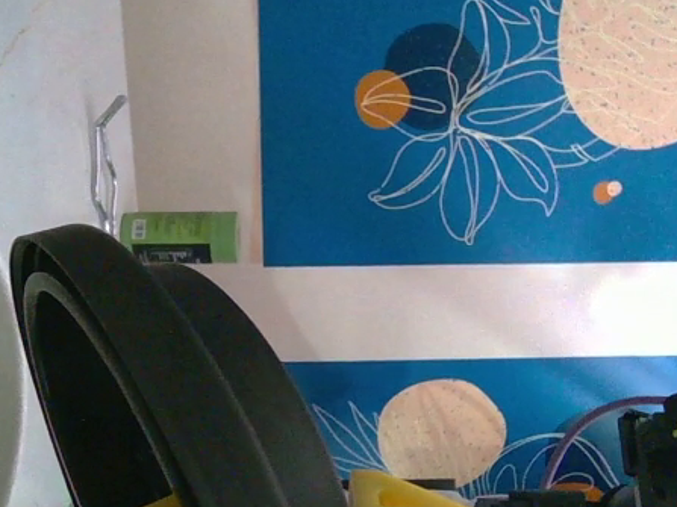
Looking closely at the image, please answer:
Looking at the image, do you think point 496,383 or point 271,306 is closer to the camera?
point 271,306

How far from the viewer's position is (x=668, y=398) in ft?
0.98

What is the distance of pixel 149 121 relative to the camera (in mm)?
642

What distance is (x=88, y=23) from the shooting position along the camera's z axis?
0.46 m

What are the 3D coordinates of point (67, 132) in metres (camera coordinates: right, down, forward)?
(-0.191, -0.085, 0.407)

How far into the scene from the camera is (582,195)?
0.72 meters

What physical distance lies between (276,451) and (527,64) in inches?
26.58

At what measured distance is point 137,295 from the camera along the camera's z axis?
0.229 ft

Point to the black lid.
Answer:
(177,406)

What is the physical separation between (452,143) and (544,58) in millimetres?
129

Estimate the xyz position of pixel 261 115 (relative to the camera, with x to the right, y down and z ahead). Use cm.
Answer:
(-8.5, -15.0, 65.5)

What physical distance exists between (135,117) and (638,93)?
0.55 metres

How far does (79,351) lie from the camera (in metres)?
0.12

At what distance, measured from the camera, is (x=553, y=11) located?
65.9 centimetres

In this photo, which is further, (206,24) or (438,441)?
(438,441)

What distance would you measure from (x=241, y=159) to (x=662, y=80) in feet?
1.54

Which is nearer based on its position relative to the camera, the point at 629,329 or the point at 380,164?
the point at 380,164

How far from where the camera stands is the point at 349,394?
760 millimetres
